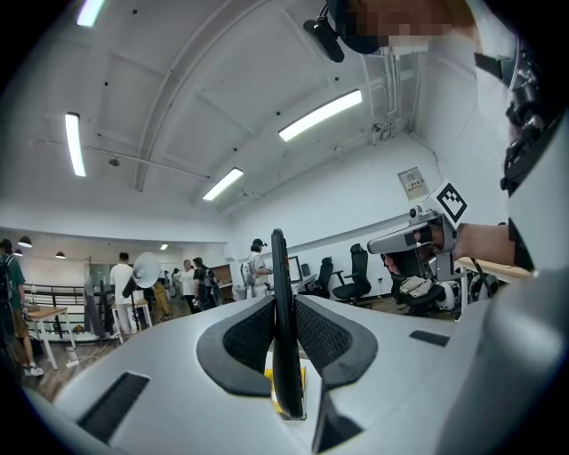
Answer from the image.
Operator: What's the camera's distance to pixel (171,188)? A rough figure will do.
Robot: Approximately 281 centimetres.
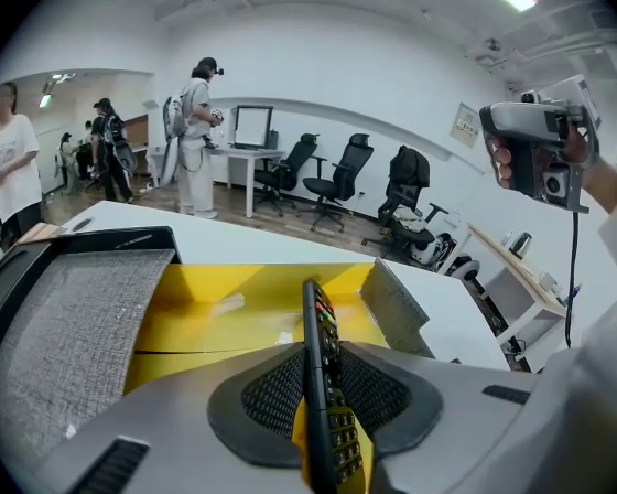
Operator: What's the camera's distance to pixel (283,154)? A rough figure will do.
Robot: Approximately 240 centimetres.
